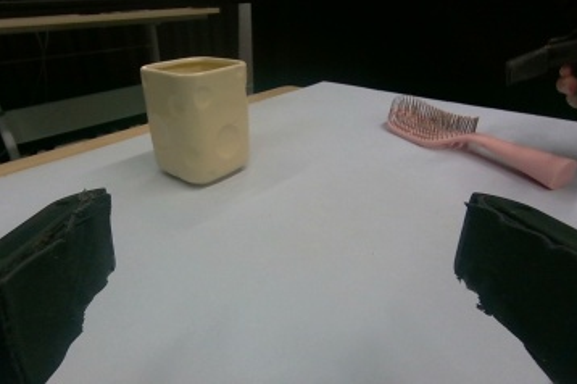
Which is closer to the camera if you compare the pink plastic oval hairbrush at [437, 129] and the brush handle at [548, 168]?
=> brush handle
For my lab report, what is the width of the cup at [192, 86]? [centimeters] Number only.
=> 9.8
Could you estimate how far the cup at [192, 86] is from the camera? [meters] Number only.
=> 0.298
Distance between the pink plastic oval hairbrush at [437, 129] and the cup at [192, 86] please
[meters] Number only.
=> 0.320
